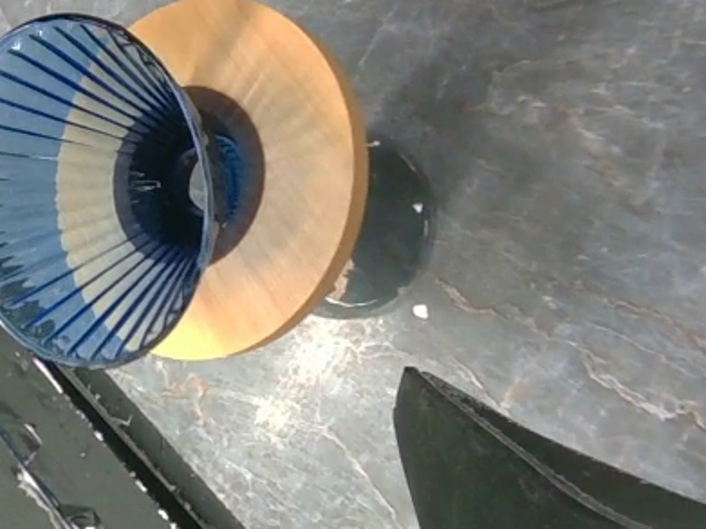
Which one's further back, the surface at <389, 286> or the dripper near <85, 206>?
Probably the surface at <389, 286>.
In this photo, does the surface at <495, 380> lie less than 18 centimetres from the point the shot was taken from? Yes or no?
No.
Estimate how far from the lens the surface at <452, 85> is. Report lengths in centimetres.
Roughly 36.9 centimetres from the viewpoint.
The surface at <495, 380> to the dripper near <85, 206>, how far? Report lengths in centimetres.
It comes to 19.9 centimetres.
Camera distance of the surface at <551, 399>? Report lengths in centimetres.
Roughly 34.9 centimetres from the viewpoint.
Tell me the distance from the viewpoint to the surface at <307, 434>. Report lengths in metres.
Somewhere near 0.393 metres.
